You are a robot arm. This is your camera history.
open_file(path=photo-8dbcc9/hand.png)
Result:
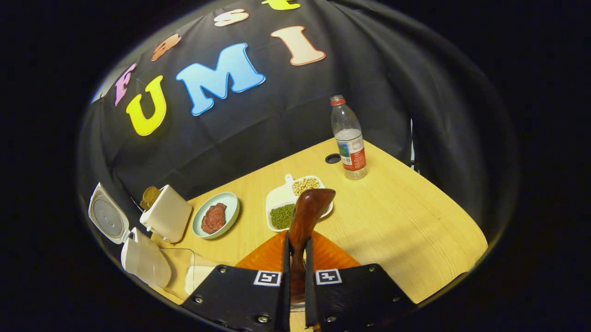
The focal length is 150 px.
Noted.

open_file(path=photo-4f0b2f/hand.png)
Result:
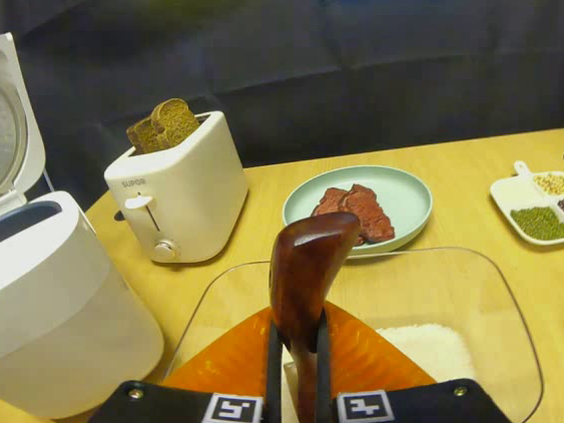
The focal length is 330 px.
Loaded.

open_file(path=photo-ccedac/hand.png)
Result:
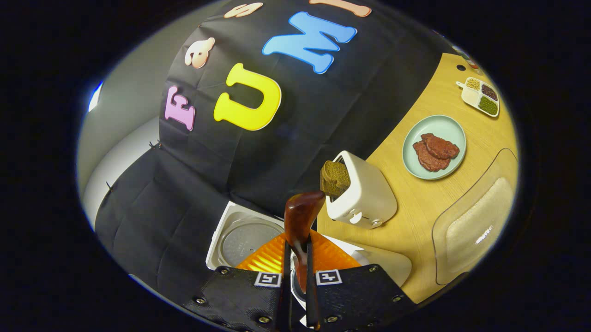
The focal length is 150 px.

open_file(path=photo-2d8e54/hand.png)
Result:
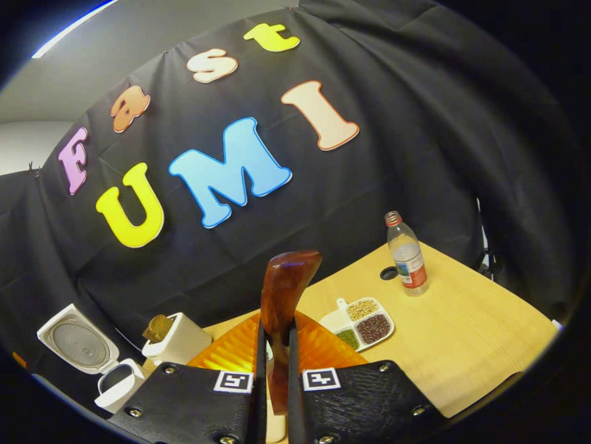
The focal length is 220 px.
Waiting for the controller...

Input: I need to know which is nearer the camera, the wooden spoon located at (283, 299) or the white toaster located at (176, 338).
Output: The wooden spoon.
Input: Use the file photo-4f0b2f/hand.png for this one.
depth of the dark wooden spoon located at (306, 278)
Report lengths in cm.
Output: 10.1 centimeters.
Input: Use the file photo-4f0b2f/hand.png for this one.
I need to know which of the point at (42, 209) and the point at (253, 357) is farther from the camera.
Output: The point at (42, 209).
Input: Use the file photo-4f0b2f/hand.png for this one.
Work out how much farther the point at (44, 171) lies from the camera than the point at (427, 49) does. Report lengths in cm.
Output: 25.3 centimeters.
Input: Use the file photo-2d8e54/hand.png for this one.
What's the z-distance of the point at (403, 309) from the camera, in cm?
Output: 38.3 centimeters.
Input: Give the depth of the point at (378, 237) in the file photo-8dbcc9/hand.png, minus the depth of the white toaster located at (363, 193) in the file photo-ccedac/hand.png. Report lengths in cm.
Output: -9.4 centimeters.
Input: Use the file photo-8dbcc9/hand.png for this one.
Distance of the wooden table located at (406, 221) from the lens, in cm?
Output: 19.0 centimeters.
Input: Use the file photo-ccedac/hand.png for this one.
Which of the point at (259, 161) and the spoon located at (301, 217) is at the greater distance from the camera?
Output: The point at (259, 161).
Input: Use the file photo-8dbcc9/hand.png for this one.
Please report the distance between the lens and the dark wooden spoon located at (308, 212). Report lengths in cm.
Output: 9.7 centimeters.
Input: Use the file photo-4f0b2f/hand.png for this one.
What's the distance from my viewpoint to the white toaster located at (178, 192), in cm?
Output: 36.9 centimeters.
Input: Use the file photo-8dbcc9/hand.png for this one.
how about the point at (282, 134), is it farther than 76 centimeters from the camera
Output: No.
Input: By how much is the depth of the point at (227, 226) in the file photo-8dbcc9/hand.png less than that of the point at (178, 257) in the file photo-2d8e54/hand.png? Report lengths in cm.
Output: 37.4 centimeters.
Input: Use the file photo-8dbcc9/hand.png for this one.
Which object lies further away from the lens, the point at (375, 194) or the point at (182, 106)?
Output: The point at (182, 106).
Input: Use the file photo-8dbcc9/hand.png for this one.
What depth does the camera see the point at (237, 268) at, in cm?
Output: 6.4 centimeters.
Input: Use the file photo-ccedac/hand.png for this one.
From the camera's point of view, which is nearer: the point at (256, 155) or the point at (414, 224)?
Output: The point at (414, 224).
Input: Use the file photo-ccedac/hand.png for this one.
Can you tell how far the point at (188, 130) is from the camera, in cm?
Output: 68.5 centimeters.
